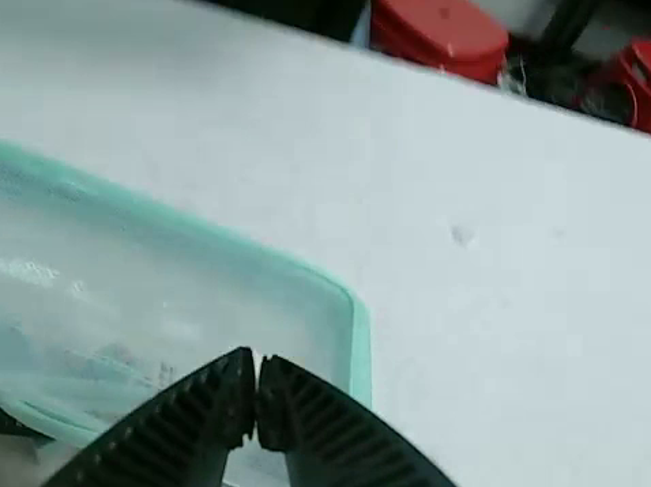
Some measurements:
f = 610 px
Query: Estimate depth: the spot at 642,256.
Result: 0.382 m
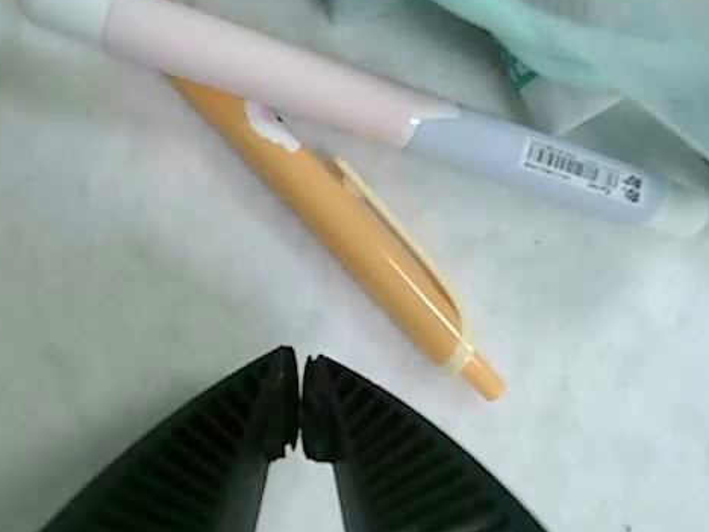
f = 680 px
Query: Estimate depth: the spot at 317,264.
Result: 0.135 m
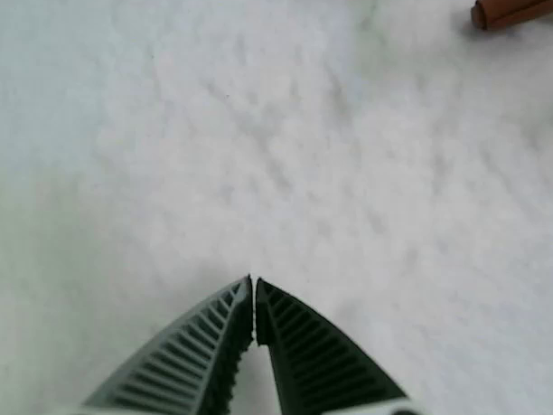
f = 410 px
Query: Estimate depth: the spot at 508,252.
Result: 0.129 m
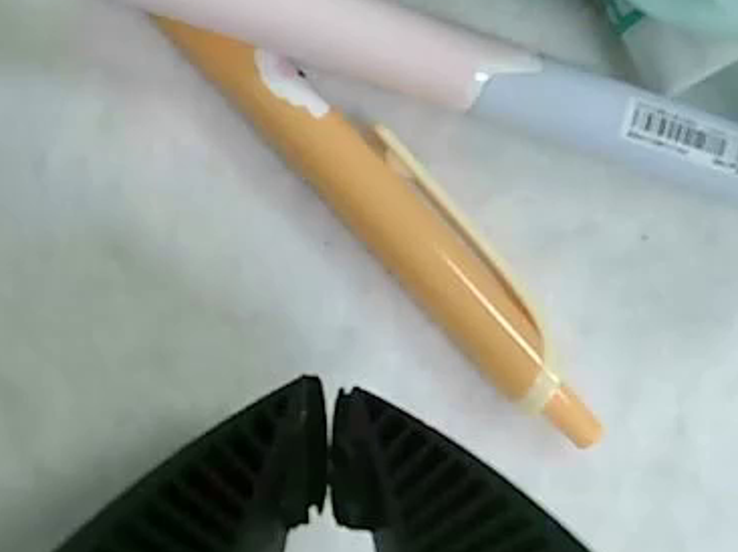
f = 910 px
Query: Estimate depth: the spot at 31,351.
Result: 0.130 m
